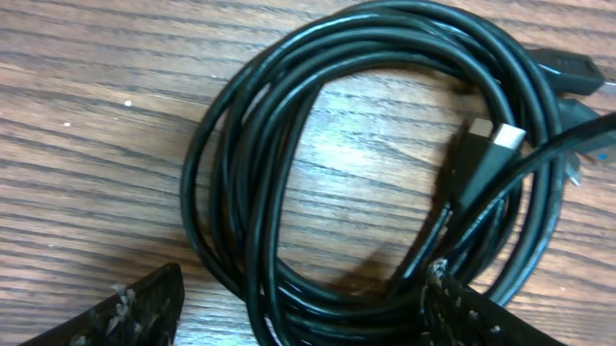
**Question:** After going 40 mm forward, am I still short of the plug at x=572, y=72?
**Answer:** yes

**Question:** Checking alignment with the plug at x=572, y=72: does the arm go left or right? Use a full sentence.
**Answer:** For alignment with the plug at x=572, y=72, the direction of travel is right.

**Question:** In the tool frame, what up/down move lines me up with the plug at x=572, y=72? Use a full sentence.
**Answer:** For the arm to point straight at the plug at x=572, y=72, its up/down shift in the end effector's frame is 55 mm up.

